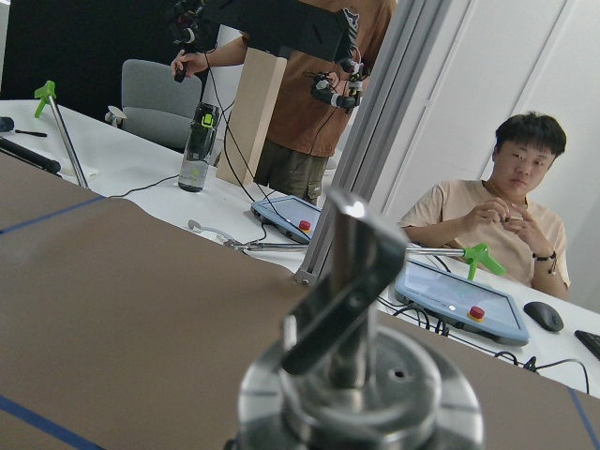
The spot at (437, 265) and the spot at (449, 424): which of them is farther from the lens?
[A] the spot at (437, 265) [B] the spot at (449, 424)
A
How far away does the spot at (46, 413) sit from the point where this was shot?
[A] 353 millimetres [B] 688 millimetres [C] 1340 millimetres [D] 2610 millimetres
A
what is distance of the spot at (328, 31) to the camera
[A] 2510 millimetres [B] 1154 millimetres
B
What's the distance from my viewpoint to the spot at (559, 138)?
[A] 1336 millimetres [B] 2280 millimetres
A
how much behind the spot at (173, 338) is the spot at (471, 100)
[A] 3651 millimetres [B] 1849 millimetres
B
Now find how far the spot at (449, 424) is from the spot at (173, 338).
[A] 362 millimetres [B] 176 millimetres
A
